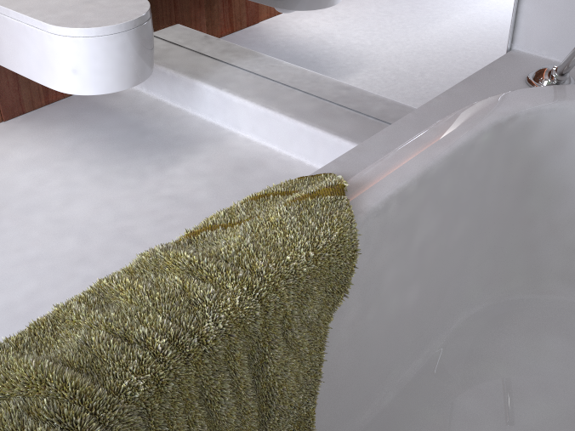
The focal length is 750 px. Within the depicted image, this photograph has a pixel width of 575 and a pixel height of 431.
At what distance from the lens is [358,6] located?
82.9 inches

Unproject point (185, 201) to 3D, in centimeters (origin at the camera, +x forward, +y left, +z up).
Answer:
(213, 28, 4)

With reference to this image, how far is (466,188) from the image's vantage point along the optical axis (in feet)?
4.82

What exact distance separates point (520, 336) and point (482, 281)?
0.14m

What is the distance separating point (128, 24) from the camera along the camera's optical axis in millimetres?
2074

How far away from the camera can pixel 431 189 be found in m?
1.36

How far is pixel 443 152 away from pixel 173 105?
1443 mm

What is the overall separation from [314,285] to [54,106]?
1794 millimetres

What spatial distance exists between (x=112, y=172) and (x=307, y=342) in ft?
4.25

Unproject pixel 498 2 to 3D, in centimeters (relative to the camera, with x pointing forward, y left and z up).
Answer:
(181, -52, 52)

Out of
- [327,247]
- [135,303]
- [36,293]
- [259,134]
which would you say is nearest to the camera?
[135,303]

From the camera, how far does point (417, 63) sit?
6.74 feet

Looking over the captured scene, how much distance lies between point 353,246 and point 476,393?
0.48m

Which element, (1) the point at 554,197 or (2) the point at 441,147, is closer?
(2) the point at 441,147

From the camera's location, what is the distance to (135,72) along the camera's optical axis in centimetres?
217

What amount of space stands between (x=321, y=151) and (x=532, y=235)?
77 centimetres

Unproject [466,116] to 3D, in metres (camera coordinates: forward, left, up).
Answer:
(1.49, -0.36, 0.20)

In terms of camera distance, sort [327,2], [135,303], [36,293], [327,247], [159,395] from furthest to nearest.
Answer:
[327,2] > [36,293] > [327,247] > [135,303] > [159,395]

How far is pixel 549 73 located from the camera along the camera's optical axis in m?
1.65

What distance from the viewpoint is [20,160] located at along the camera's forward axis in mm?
2326

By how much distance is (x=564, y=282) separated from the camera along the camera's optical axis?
1.66 m

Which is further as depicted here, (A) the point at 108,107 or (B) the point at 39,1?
(A) the point at 108,107
